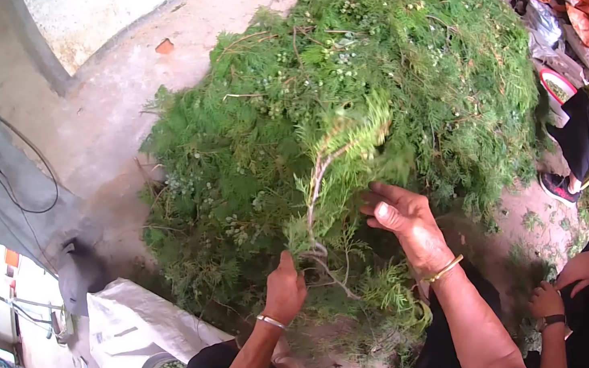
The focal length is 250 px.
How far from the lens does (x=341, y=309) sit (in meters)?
0.666

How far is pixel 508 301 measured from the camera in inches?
19.69

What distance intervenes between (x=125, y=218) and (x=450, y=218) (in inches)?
53.69

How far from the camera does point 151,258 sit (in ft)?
3.218

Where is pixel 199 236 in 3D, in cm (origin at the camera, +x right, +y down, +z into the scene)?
(-33.6, 18.2, 81.6)

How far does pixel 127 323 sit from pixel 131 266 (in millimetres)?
399

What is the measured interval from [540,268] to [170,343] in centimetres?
128.1

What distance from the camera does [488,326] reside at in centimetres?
20.0

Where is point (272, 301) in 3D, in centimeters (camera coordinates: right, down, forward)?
(-4.0, 19.7, 38.5)

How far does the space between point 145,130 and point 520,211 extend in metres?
1.518

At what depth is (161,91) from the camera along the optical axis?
80.0cm

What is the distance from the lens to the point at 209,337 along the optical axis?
2.273 feet

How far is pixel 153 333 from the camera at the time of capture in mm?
622

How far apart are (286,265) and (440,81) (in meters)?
0.628

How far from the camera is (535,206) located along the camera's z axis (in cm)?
62.0

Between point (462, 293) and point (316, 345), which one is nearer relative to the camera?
point (462, 293)

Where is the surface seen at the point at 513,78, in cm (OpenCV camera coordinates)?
(73.1, -36.6, 53.5)

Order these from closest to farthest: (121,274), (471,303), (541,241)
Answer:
(471,303) < (541,241) < (121,274)

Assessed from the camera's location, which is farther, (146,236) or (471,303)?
(146,236)

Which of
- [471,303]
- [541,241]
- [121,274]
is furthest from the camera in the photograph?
[121,274]

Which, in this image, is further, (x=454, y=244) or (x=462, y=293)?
(x=454, y=244)

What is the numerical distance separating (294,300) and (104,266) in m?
1.273

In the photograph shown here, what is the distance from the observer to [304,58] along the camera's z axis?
686mm
